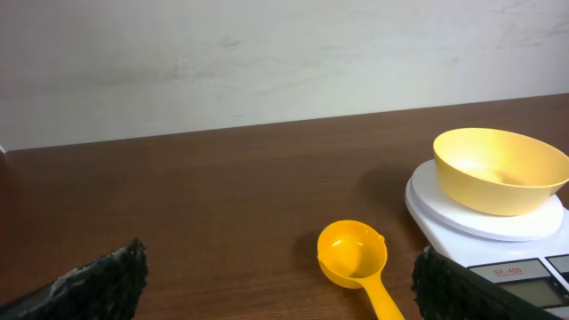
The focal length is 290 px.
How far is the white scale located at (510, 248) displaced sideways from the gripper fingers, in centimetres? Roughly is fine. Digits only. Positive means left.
-21
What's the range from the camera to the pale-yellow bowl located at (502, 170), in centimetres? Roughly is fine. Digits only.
34
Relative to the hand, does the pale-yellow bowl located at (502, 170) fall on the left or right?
right
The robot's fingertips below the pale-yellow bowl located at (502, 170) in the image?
yes
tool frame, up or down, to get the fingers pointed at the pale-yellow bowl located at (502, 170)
down
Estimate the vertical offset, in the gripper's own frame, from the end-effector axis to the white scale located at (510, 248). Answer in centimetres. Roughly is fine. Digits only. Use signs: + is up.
-12
